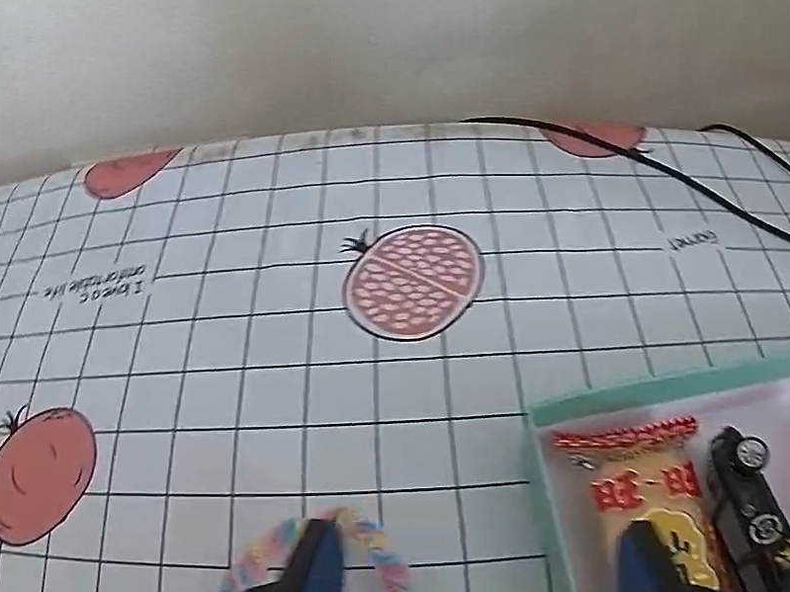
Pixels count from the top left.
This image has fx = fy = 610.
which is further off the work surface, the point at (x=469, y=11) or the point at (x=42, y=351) The point at (x=469, y=11) is higher.
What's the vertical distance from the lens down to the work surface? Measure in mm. The camera is at 213 mm.
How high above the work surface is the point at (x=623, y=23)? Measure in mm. Its height is 37 mm.
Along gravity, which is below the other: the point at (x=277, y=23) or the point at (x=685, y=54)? The point at (x=685, y=54) is lower.
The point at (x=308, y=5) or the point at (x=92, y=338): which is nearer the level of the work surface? It's the point at (x=92, y=338).
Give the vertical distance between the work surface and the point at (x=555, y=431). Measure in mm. It's 17 mm up.
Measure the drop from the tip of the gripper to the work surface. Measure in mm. I'd estimate 83 mm.
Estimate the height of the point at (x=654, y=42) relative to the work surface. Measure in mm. Its height is 24 mm.
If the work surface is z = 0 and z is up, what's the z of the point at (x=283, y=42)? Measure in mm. Its height is 27 mm.
